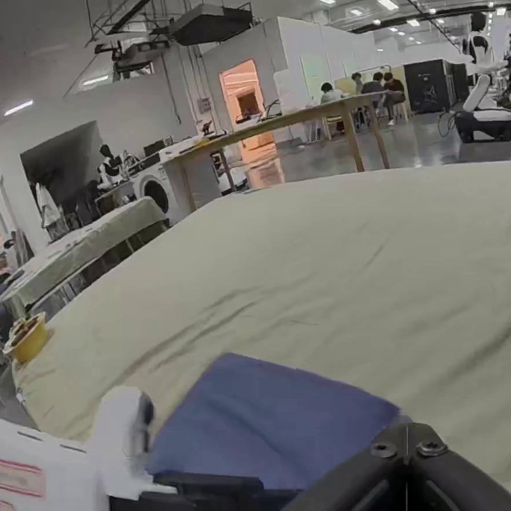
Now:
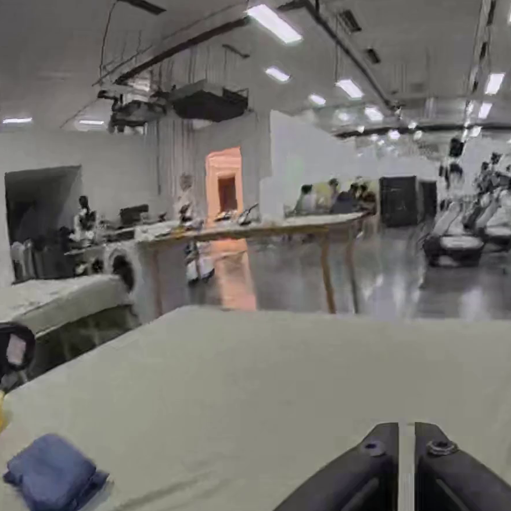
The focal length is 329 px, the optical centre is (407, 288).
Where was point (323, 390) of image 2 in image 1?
[346, 226]
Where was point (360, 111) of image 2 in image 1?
[373, 3]
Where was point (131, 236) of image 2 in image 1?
[157, 159]
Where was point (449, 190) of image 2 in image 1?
[476, 65]
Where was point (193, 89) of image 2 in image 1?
[191, 15]
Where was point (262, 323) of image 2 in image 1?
[288, 195]
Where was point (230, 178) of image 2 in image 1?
[249, 93]
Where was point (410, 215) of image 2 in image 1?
[441, 100]
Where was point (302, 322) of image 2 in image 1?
[328, 186]
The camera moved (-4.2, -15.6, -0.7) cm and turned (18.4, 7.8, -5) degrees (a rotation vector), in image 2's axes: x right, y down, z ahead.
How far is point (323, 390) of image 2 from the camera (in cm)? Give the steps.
Same point in image 1: (346, 226)
Lens distortion: too large to triangulate
Depth by eye ≈ 71.2 cm
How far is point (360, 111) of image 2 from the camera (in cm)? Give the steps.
Same point in image 1: (373, 3)
Lens distortion: too large to triangulate
Depth by eye ≈ 771.3 cm
